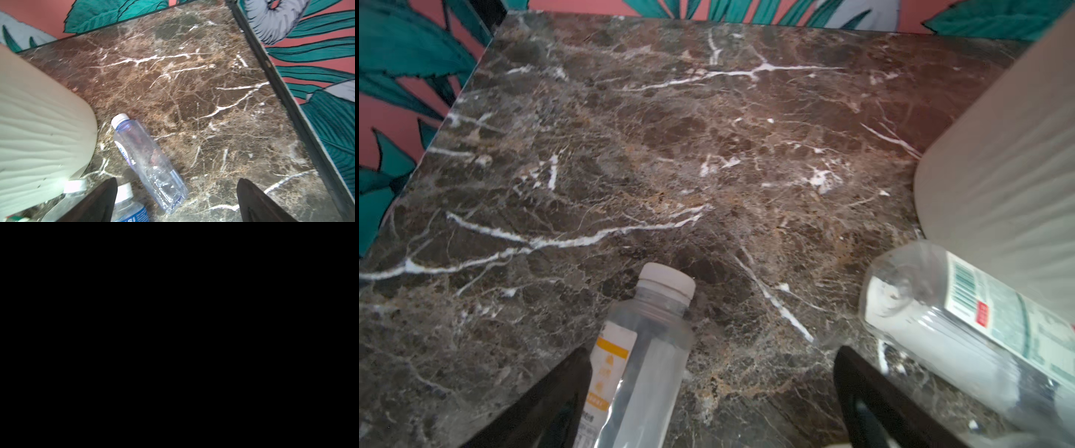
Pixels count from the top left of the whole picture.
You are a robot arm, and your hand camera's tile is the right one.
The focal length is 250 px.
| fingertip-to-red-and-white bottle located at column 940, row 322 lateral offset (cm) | 12.9 right |
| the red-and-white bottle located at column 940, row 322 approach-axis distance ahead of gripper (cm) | 3.7 |
